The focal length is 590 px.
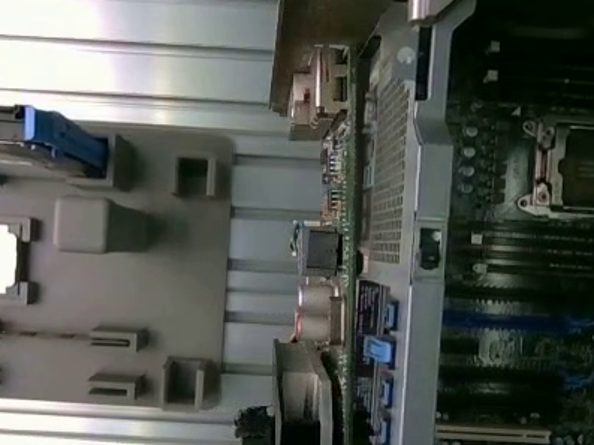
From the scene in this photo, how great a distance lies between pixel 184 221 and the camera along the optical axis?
17.33 inches

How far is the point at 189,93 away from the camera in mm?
447

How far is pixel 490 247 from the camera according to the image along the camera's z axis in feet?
1.426

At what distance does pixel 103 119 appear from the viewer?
1.458ft

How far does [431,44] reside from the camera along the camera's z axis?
11.95 inches

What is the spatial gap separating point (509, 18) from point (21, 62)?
13.96 inches

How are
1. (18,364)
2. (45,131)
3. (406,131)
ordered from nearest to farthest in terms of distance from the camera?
1. (45,131)
2. (406,131)
3. (18,364)

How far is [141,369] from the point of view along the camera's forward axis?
0.435 m

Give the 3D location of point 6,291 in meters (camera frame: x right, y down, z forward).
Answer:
(-0.213, 0.050, 0.419)

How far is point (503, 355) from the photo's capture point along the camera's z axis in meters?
0.436

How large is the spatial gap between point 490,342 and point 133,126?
0.310 metres

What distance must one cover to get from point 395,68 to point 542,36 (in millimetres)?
198

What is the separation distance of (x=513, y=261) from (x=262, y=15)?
0.260 metres

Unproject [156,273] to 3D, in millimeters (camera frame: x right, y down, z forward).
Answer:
(-106, 39, 438)

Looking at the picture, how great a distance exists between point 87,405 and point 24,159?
0.696ft

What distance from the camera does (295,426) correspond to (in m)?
0.120

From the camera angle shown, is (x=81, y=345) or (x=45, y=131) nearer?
(x=45, y=131)

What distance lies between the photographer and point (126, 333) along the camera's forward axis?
0.411m

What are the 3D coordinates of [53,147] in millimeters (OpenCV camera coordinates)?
(-128, -39, 305)

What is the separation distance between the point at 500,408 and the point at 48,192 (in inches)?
14.69

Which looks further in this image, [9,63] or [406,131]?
[9,63]

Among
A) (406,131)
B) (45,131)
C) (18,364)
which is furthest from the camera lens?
(18,364)

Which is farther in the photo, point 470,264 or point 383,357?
point 470,264
